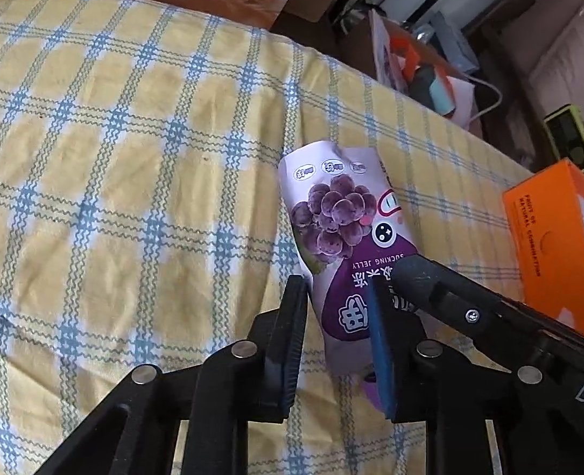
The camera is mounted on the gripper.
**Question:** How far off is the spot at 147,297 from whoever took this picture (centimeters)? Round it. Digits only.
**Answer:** 11

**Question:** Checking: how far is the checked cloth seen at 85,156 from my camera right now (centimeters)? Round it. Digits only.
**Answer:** 12

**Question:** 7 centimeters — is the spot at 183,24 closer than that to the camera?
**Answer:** Nope.

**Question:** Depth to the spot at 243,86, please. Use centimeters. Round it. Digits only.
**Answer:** 16

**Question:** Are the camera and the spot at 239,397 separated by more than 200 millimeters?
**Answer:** Nope.

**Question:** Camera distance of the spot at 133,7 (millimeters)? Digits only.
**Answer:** 147

